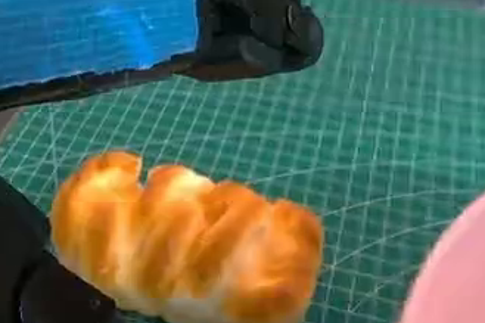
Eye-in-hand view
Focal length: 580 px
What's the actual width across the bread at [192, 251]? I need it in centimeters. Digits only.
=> 5.7
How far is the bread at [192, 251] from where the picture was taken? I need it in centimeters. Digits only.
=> 21.8
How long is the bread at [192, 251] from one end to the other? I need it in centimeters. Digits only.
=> 10.8
